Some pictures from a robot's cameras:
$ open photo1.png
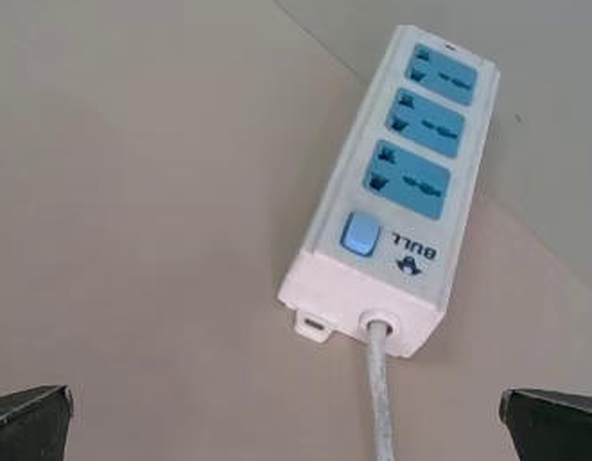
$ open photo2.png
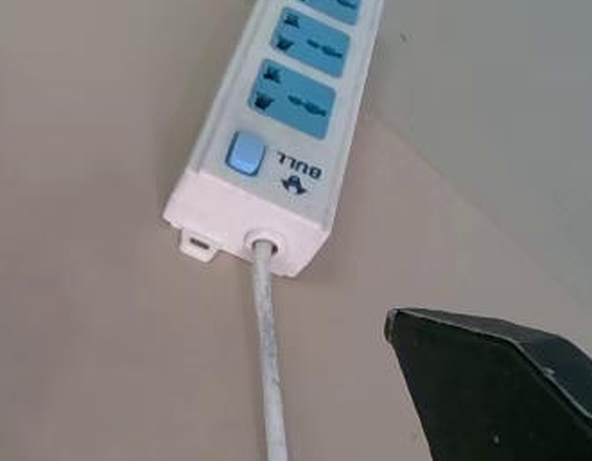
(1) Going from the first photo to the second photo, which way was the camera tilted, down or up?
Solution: Down
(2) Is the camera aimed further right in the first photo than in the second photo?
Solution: No
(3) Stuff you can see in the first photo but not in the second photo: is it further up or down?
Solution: Up
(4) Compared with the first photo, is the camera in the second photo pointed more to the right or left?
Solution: Right
